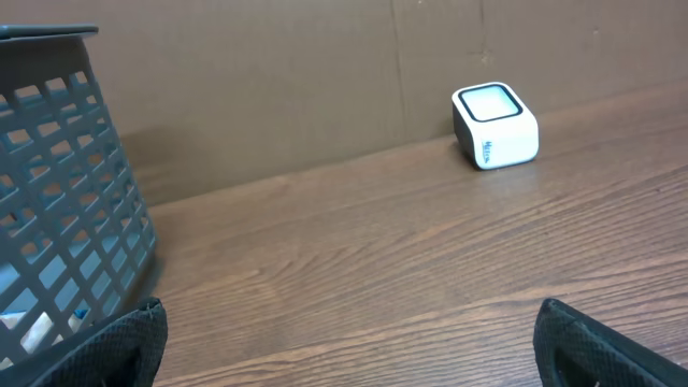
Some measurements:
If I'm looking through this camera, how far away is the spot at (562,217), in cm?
Depth: 37.5 cm.
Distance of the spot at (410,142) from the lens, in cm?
The depth is 63.9 cm.
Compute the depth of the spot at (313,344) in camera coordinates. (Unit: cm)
30.0 cm.
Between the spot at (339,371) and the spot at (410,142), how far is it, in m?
It's about 0.452 m.
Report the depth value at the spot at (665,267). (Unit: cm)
About 29.5 cm.
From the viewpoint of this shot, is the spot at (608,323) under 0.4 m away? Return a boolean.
True
